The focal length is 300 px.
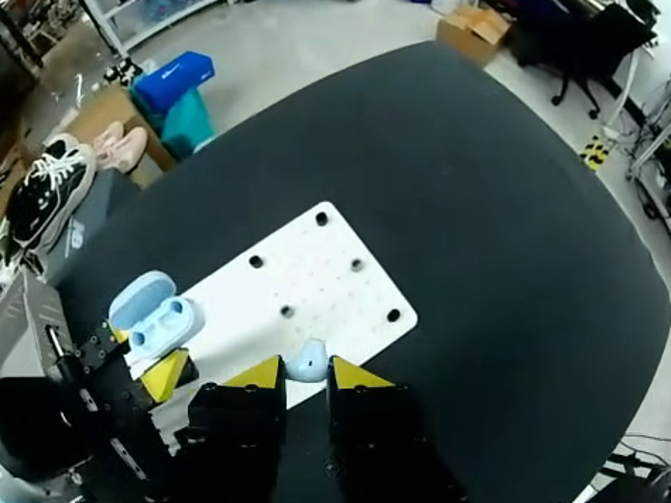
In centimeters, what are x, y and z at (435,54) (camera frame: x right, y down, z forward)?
(18.5, -34.1, 41.9)

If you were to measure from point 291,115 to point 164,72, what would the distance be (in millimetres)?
1075

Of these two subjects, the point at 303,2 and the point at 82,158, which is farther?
the point at 303,2

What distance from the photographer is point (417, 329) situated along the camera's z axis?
0.276m

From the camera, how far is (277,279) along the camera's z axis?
11.49 inches

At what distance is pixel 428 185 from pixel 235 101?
4.950ft

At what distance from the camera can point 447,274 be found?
0.960 feet

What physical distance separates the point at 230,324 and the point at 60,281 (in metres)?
0.325

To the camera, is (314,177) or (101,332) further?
(314,177)

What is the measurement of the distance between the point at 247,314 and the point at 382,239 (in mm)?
157

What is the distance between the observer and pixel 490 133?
1.155 feet

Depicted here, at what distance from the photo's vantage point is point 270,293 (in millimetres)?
288

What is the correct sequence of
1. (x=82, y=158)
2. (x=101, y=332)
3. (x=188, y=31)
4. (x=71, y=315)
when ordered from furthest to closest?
1. (x=188, y=31)
2. (x=82, y=158)
3. (x=71, y=315)
4. (x=101, y=332)

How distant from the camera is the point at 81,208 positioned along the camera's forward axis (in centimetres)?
50.2

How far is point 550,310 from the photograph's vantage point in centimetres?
27.1

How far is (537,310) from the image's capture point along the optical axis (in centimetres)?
27.3

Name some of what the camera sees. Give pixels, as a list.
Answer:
- small pale earbud (307,358)

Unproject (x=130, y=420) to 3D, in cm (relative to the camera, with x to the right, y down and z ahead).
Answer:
(-12.9, 11.2, 13.6)
